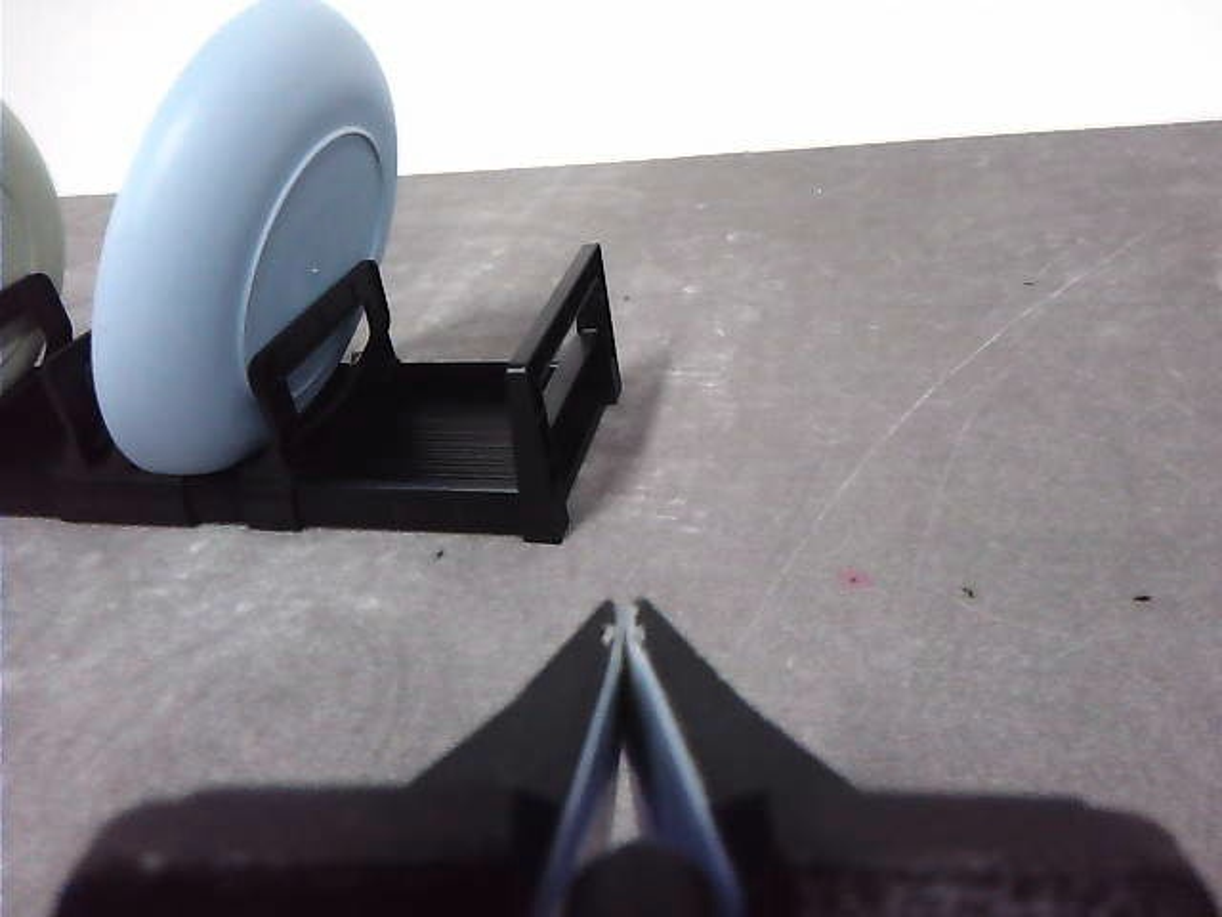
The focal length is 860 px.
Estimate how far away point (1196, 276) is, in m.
0.455
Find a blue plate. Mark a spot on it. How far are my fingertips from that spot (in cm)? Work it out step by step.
Where the fingertips would meet: pixel (625, 622), depth: about 13.4 cm
Blue plate: pixel (256, 195), depth: about 28.8 cm
Forward = object depth - fingertip depth = 28.8 - 13.4 = 15.4 cm
Right of the fingertips: about -12.3 cm
Down from the fingertips: about -11.2 cm
Distance = sqrt(forward^2 + right^2 + down^2) = sqrt(15.4^2 + (-12.3)^2 + (-11.2)^2) = 22.7 cm
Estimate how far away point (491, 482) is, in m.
0.350
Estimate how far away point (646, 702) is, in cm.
10.3
